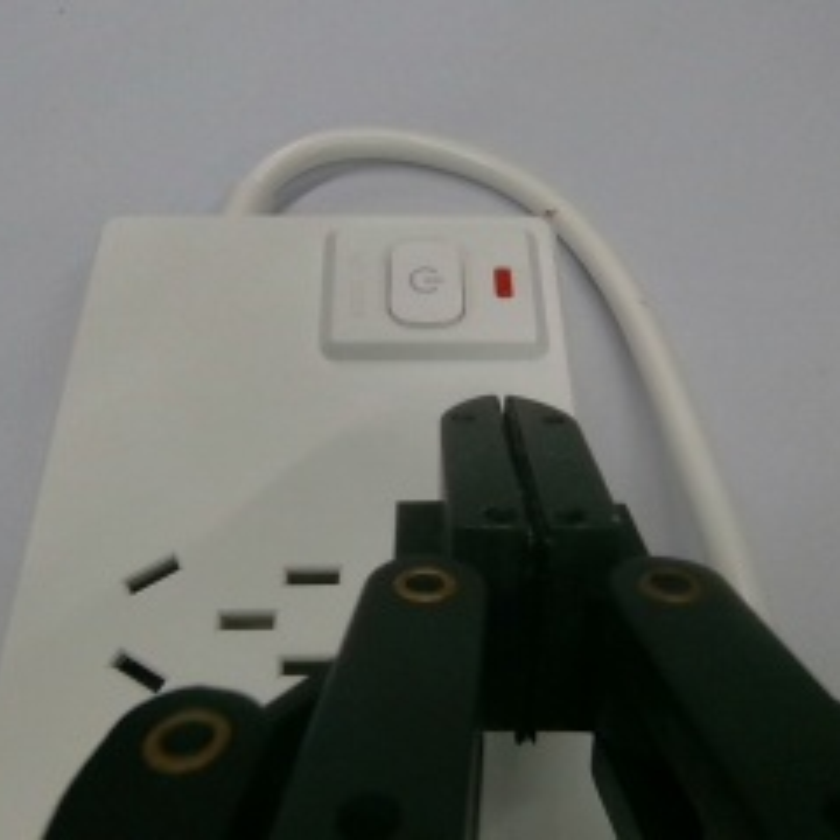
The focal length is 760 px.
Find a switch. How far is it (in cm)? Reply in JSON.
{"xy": [425, 271], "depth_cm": 13.4}
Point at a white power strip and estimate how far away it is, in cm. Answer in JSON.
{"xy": [285, 337], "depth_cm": 12.9}
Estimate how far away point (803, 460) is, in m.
0.149
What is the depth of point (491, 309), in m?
0.132
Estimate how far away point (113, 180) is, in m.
0.179
